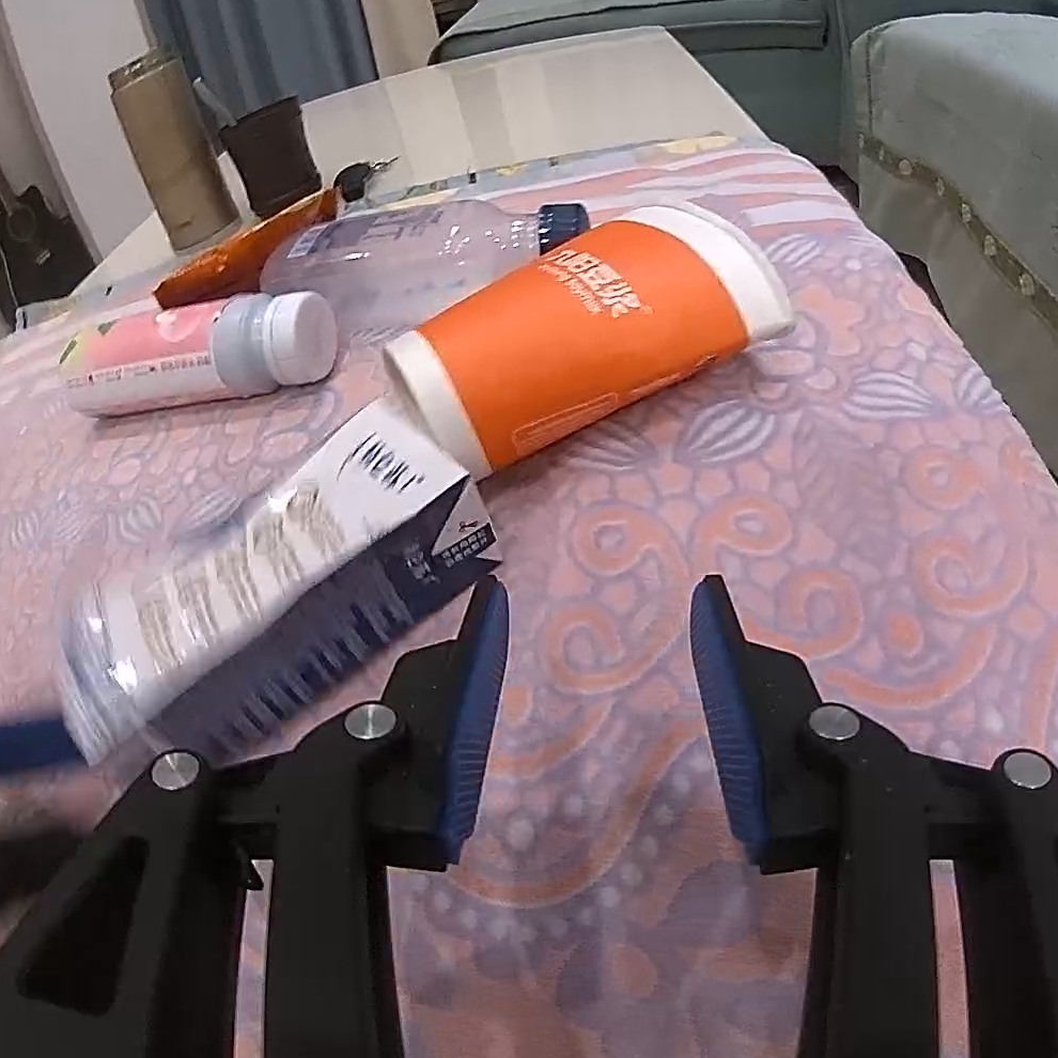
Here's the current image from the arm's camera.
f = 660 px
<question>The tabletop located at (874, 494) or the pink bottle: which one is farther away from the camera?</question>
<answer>the pink bottle</answer>
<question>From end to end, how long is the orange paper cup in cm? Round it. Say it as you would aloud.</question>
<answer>twelve centimetres</answer>
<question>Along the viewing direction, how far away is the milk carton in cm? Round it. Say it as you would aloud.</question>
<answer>fifteen centimetres</answer>
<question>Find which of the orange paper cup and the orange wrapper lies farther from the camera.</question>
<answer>the orange wrapper</answer>
